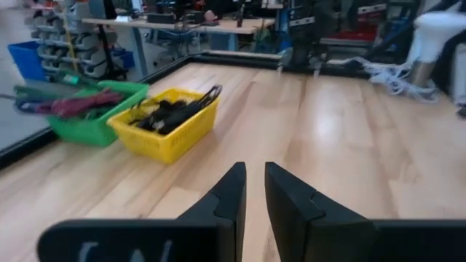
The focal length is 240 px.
Robot, how far forward along the gripper's pointing direction is the green basket near [78, 130] from your fingertips? Measure in inches. -> approximately 9.9 in
How far does the hand have to reach forward to get level with the yellow basket near [164, 148]? Measure in inches. -> approximately 7.8 in
Could you tell me how far to the left or right the green basket near [78, 130] is from the fingers? Measure in inches. -> 10.2 in left
How far must the arm move sideways so the gripper is aligned with the yellow basket near [164, 148]? Measure in inches. -> 4.2 in left
